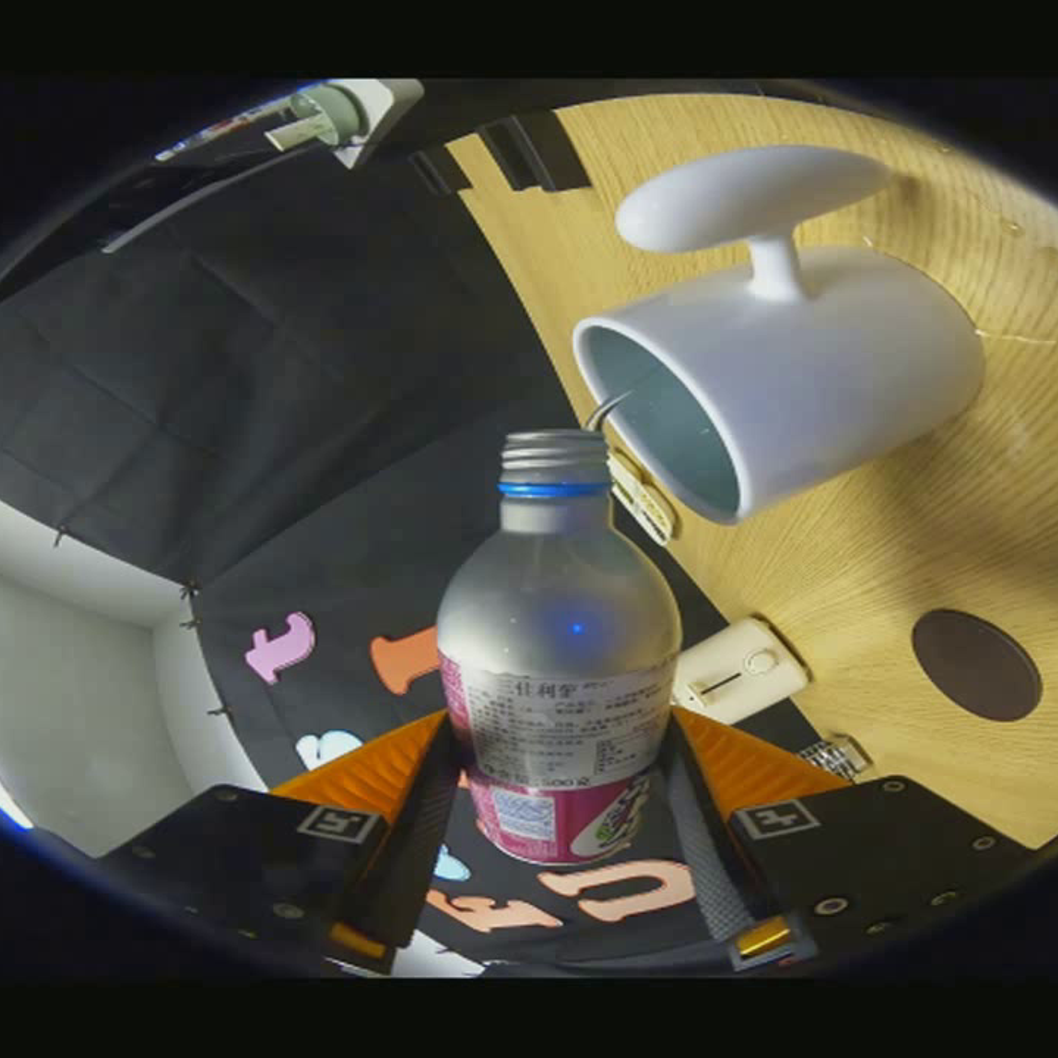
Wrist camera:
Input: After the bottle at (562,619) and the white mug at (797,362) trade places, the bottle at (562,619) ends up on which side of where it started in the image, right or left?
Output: right
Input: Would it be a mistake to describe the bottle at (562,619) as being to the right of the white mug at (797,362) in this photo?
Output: yes
